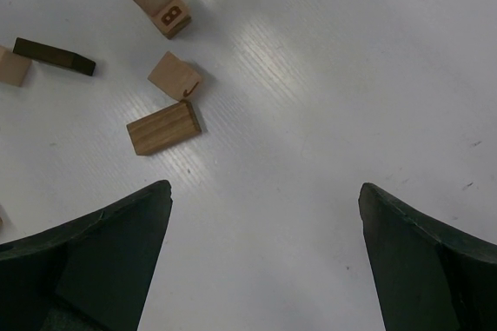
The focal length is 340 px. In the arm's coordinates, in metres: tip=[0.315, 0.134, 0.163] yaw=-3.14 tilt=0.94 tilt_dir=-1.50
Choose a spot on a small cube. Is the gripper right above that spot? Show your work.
Small cube: at (174, 76)
Where the gripper would land: (288, 179)
Error right in the picture ≈ -0.093 m
Error up in the picture ≈ 0.086 m
Picture right, in the arm's axes = (cos(yaw), sin(yaw)) = (cos(-3.14), sin(-3.14)) = (-1.000, -0.002)
Picture up, in the arm's axes = (-sin(yaw), cos(yaw)) = (0.002, -1.000)
Move = error right · picture right + error up · picture up = -0.093 · (-1.000, -0.002) + 0.086 · (0.002, -1.000) = (0.093, -0.086) m
Target = tip + move = (0.315, 0.134) + (0.093, -0.086) = (0.408, 0.048) m
Distance to move = √(0.093² + (-0.086)²) = 0.127 m
Lined up (within 0.02 m)? 0.127 ≥ 0.02, so no
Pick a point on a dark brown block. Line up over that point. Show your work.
Dark brown block: at (32, 49)
Where the gripper would land: (288, 179)
Error right in the picture ≈ -0.224 m
Error up in the picture ≈ 0.113 m
Picture right, in the arm's axes = (cos(yaw), sin(yaw)) = (cos(-3.14), sin(-3.14)) = (-1.000, -0.002)
Picture up, in the arm's axes = (-sin(yaw), cos(yaw)) = (0.002, -1.000)
Move = error right · picture right + error up · picture up = -0.224 · (-1.000, -0.002) + 0.113 · (0.002, -1.000) = (0.224, -0.113) m
Target = tip + move = (0.315, 0.134) + (0.224, -0.113) = (0.539, 0.021) m
Distance to move = √(0.224² + (-0.113)²) = 0.251 m
Lined up already (within 0.02 m)? 0.251 ≥ 0.02, so no
